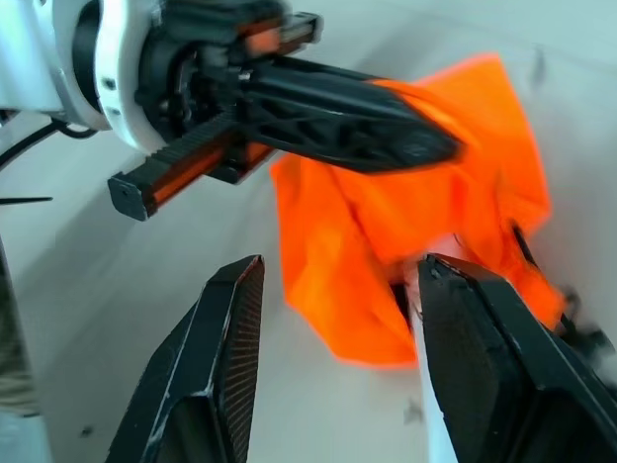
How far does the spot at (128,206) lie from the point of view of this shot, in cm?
12 cm or so.
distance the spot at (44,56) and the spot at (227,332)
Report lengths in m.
Around 0.14 m.
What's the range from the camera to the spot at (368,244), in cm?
Maybe 19 cm.
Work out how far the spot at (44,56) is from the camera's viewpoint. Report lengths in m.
Depth: 0.14 m.
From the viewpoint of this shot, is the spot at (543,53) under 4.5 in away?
No
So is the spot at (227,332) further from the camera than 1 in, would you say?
Yes
